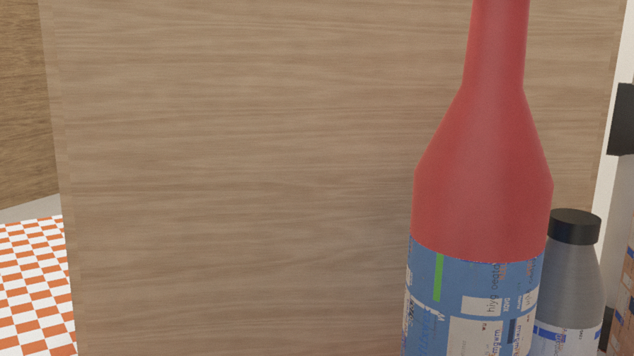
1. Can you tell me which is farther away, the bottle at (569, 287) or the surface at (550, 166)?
the surface at (550, 166)
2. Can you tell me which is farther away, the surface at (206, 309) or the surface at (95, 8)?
the surface at (206, 309)
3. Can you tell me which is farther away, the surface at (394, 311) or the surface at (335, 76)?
the surface at (394, 311)
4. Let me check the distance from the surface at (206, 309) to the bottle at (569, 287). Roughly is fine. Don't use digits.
twenty-five centimetres
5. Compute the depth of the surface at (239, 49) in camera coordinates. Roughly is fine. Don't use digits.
thirty-seven centimetres
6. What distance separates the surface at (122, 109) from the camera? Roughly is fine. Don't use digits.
thirty-seven centimetres
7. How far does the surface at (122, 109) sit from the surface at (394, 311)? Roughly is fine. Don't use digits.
twenty-five centimetres
